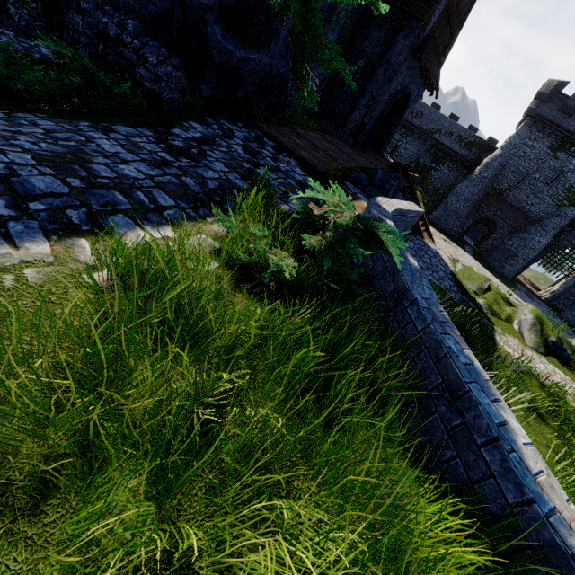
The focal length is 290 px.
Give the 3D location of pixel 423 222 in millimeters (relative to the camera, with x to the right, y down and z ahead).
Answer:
(9321, -4460, 19688)

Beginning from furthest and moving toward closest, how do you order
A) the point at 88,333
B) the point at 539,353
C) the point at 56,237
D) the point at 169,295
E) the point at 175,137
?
1. the point at 539,353
2. the point at 175,137
3. the point at 56,237
4. the point at 169,295
5. the point at 88,333

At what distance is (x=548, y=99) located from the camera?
2922 cm

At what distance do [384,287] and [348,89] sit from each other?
16.6 meters

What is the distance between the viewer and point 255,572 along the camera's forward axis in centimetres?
121

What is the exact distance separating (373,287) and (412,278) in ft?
2.00

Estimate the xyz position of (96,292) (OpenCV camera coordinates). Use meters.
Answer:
(-1.44, 0.04, 2.17)

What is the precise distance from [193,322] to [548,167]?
4295cm

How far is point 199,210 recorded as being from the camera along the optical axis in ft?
11.9

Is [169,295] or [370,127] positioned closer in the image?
[169,295]

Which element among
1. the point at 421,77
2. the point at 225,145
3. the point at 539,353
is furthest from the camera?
the point at 421,77

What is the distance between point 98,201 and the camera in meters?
2.84

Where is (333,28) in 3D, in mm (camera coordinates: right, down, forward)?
(2131, -11939, 13242)

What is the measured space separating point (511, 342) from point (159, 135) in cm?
1370

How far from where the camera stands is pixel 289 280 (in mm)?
3143

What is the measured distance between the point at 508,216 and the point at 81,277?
1659 inches

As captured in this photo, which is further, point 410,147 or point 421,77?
point 410,147

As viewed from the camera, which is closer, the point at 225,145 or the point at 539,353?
the point at 225,145

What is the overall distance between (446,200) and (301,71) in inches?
1361

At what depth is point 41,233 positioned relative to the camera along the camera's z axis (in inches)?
89.5

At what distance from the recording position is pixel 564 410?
9.20m

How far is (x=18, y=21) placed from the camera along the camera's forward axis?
9141 millimetres

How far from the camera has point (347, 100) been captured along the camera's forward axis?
1631 cm
